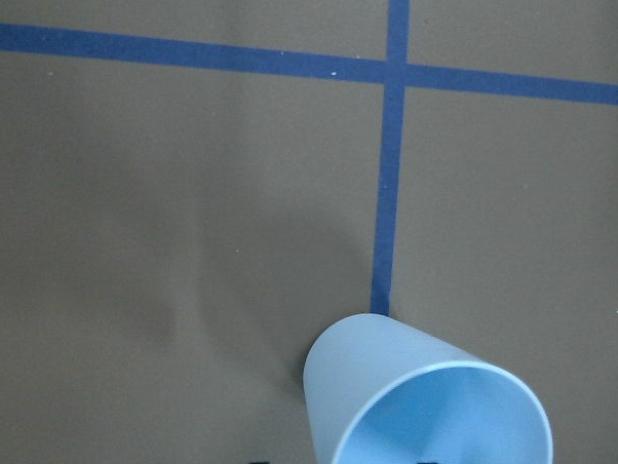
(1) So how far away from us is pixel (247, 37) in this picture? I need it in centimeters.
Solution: Somewhere near 19.5cm.
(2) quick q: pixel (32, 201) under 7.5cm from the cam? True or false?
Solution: False.
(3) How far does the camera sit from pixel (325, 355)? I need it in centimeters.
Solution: Roughly 19.8cm from the viewpoint.
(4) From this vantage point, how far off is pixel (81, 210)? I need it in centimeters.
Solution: Close to 19.1cm.
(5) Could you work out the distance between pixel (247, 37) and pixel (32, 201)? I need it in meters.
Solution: Looks like 0.108m.
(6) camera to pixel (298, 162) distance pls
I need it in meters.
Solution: The camera is 0.207m from pixel (298, 162).
